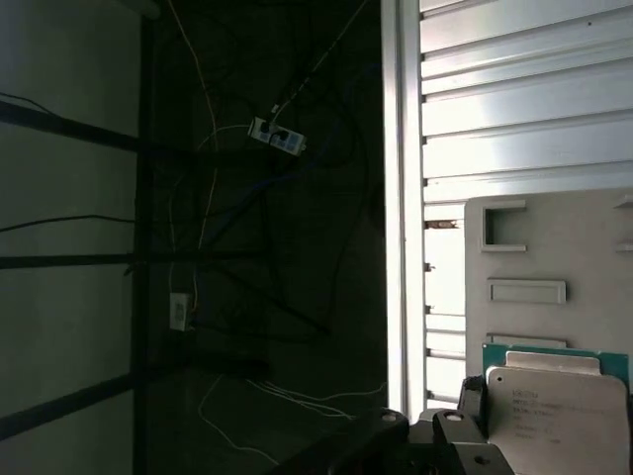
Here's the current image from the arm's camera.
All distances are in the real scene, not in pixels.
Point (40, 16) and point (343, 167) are 100.7 cm apart.
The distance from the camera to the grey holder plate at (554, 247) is 29.7 cm.
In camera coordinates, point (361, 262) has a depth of 116.8 cm.
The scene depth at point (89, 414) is 131.7 cm.
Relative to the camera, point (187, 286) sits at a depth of 141.0 cm.
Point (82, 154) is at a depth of 128.7 cm.
